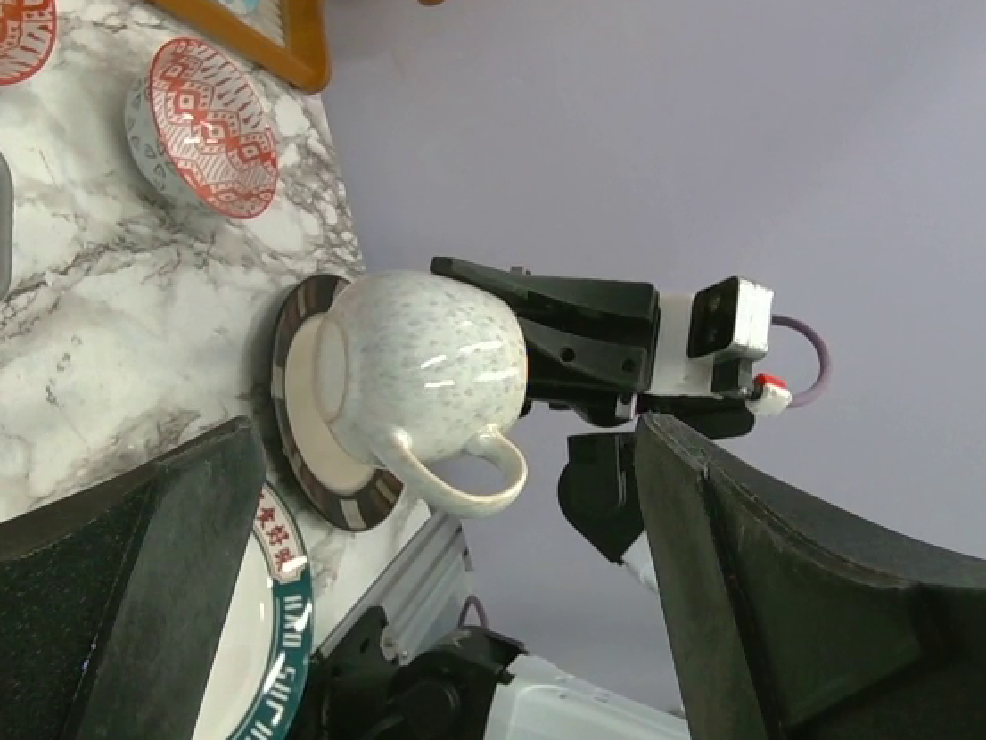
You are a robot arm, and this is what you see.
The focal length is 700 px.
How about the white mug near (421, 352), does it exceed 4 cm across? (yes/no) yes
